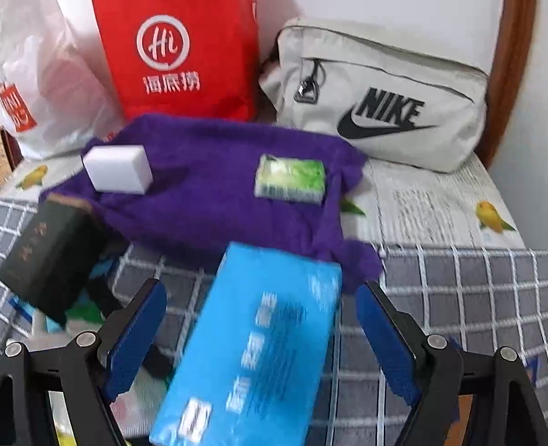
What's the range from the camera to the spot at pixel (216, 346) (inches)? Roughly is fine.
6 inches
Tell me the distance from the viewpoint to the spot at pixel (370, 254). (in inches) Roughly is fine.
10 inches
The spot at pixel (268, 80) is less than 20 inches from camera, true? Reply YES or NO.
YES
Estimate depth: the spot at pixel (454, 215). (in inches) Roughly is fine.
12 inches
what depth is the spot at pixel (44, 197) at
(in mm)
249 millimeters
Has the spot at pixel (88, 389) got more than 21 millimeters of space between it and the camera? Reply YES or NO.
YES
